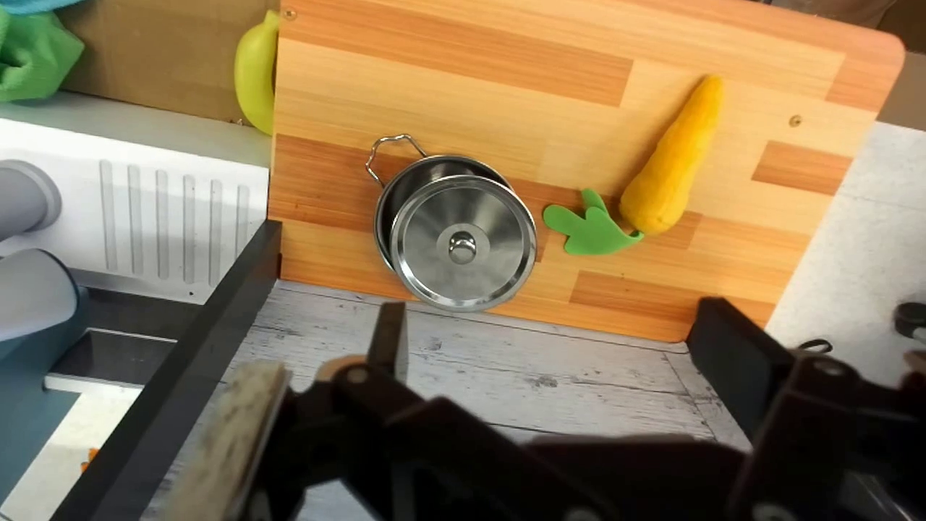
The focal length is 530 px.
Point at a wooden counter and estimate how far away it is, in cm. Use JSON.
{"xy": [470, 79], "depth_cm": 33.7}
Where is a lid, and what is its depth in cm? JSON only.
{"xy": [463, 243], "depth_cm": 34.1}
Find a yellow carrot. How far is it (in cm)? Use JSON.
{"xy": [673, 159], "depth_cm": 33.2}
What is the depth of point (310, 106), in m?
0.343
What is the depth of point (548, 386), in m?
0.352
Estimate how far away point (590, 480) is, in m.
0.083
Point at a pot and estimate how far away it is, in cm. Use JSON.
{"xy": [423, 176], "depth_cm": 33.8}
